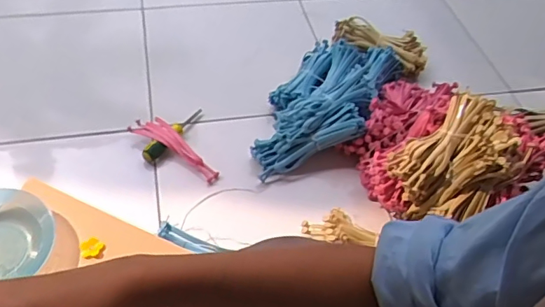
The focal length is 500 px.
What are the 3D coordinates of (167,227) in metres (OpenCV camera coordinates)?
(-0.169, 0.120, 0.804)

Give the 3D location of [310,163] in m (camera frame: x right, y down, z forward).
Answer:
(0.068, 0.018, 0.892)

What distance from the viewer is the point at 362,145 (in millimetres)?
882

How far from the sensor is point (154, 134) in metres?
0.899

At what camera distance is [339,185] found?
924 mm

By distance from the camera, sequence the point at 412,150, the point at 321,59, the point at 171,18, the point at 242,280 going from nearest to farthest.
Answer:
the point at 242,280 < the point at 412,150 < the point at 321,59 < the point at 171,18

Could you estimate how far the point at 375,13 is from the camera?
1.267 meters

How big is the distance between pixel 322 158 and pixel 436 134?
203mm

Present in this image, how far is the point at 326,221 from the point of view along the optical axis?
0.804m

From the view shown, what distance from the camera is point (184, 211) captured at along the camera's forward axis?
827 mm

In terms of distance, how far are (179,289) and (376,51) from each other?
2.710 ft

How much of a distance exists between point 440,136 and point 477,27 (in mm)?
708

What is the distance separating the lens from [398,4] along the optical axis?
1.250 m

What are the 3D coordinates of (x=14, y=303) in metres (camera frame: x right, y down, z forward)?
(-0.142, 0.083, 0.274)

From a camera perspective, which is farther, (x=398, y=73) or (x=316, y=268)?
(x=398, y=73)

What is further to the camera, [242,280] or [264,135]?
[264,135]

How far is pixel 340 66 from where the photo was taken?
3.134 feet

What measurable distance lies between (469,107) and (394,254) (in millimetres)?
499

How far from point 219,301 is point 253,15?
960 millimetres

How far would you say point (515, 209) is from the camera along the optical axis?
0.295 metres

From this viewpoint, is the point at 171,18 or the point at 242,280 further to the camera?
the point at 171,18

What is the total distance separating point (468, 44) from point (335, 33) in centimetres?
48.8

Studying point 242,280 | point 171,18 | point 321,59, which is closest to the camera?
point 242,280
